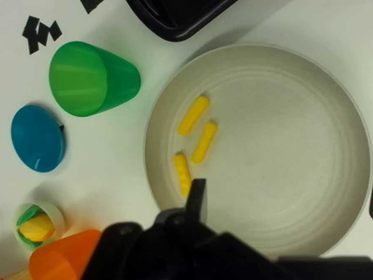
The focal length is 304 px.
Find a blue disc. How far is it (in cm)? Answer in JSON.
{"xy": [38, 139], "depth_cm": 44.0}
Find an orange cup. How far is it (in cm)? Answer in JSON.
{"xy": [59, 265], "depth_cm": 38.6}
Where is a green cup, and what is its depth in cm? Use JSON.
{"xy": [121, 83], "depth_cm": 33.5}
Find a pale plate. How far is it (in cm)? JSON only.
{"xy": [277, 137], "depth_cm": 33.9}
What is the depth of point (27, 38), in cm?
42.3
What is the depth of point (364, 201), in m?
0.300
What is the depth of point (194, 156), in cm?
36.2
